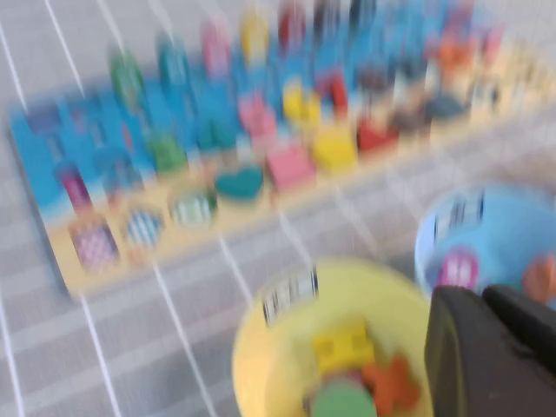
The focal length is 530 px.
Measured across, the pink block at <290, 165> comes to 1.3 in.
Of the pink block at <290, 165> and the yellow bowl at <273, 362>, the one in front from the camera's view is the yellow bowl.
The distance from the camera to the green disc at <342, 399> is 11.2 in.
